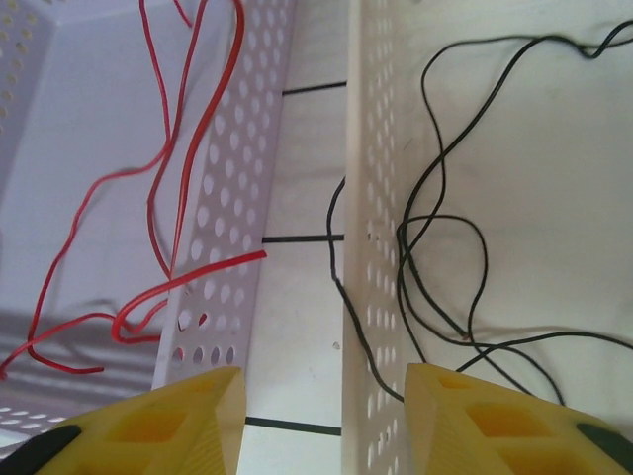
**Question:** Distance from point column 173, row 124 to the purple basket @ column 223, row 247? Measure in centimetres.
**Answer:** 14.0

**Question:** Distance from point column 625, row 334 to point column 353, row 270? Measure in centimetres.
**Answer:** 13.1

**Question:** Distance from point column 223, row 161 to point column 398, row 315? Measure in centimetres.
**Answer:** 10.9

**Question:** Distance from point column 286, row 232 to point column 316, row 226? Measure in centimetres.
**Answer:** 1.8

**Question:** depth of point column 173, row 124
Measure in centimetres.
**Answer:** 27.4

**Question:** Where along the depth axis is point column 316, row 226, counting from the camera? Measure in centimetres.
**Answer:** 22.4

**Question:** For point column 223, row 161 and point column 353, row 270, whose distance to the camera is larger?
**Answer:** point column 223, row 161

